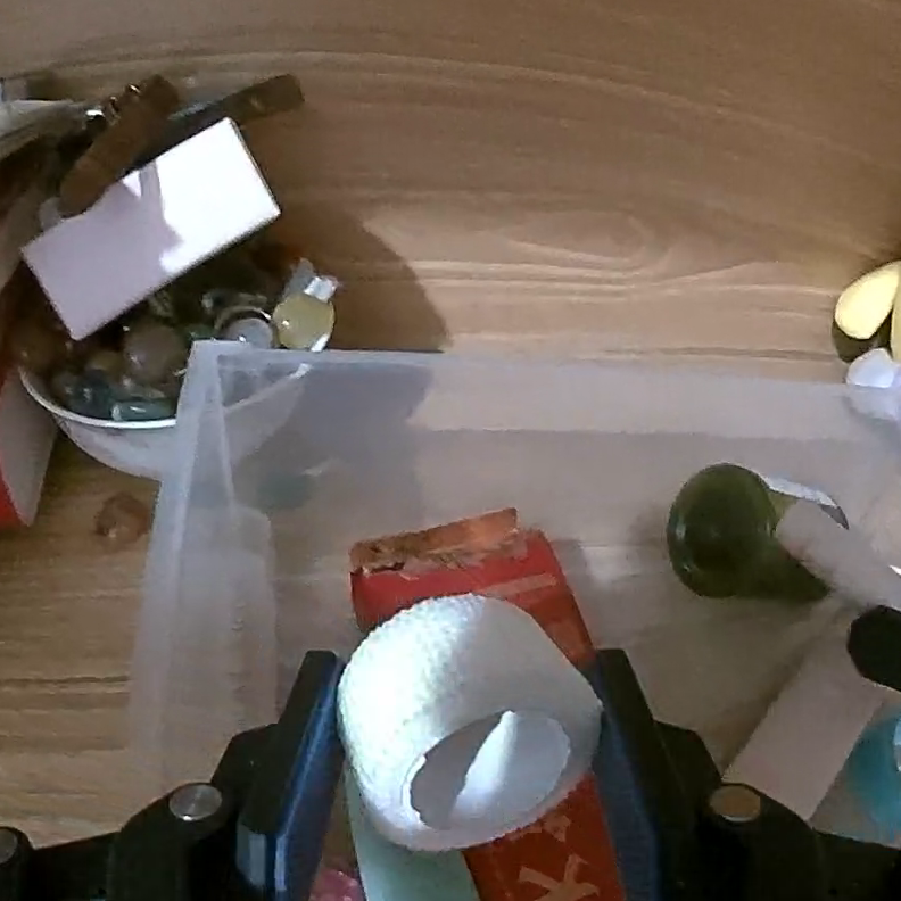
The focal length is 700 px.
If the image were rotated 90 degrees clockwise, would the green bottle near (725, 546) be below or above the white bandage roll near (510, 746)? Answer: below
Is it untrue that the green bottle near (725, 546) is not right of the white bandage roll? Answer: yes
